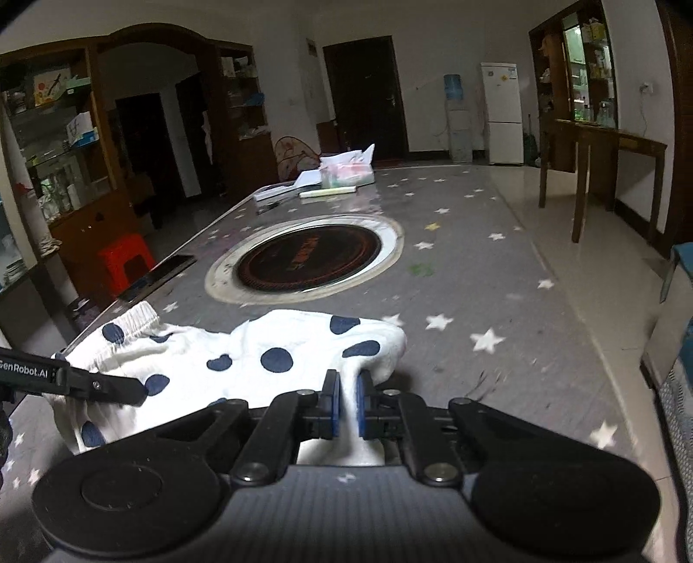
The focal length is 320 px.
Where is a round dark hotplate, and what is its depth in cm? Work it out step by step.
Location: (311, 257)
Opposite edges: (238, 277), (379, 239)
Apparent span = sqrt((379 - 238)**2 + (277 - 239)**2) = 146 px
Physical span ~ 22.3 cm
Distance = focal length * physical span / apparent span = 320 * 22.3 / 146 = 48.9 cm
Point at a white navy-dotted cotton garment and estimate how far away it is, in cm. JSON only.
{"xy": [147, 351], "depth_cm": 20.3}
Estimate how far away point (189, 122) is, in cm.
376.0
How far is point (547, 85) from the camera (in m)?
2.955
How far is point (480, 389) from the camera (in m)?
0.222
